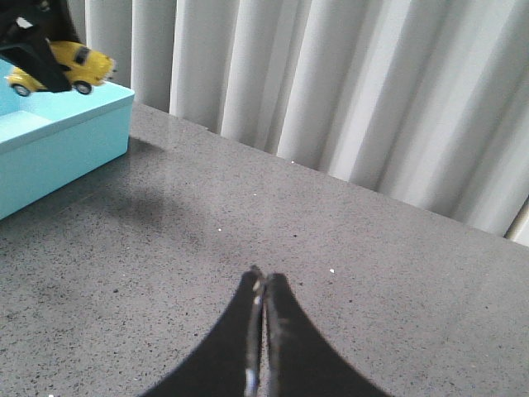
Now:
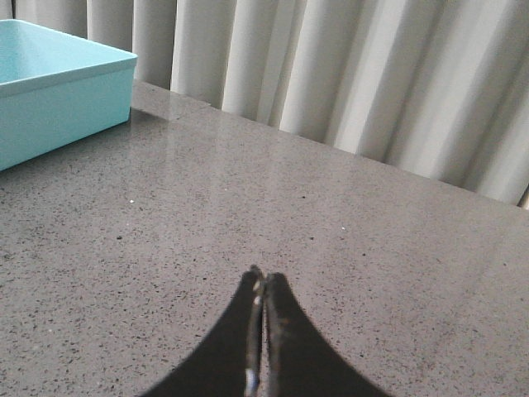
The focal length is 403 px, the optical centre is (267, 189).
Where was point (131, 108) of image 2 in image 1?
[130, 137]
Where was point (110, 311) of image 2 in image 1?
[106, 374]
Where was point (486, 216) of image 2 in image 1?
[473, 251]
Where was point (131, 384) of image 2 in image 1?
out of view
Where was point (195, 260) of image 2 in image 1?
[187, 313]
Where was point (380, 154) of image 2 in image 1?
[373, 181]
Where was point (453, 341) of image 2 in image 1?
out of view
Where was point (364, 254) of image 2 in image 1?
[350, 300]
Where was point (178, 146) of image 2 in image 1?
[174, 181]
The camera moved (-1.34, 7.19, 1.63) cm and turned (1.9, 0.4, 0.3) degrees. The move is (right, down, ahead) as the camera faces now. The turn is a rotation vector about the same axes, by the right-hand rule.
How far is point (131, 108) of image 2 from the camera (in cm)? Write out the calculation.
In image 1: (130, 137)
Lens distortion: small
Without the rotation = (130, 137) rotated by (-1.9, -0.4, -0.3) degrees = (127, 151)
Parallax in y = 151 − 108 = 43 px
Pixels from centre = 151 − 189 = -38 px
Depth = (focal length × move down − pixels from centre × move ahead) ÷ parallax = (403 × 7.19 − (-38) × 1.63) ÷ 43 = (2897.57 − (-61.94)) ÷ 43 = 2959.51 ÷ 43 = 68.8 cm
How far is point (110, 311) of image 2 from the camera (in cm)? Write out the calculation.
In image 1: (106, 374)
Lens distortion: small
Without the rotation = (106, 374) rotated by (-1.9, -0.4, -0.3) degrees = (101, 392)
Parallax in y = 392 − 311 = 81 px
Pixels from centre = 392 − 189 = 203 px
Depth = (focal length × move down − pixels from centre × move ahead) ÷ parallax = (403 × 7.19 − 203 × 1.63) ÷ 81 = (2897.57 − 330.89) ÷ 81 = 2566.68 ÷ 81 = 31.7 cm
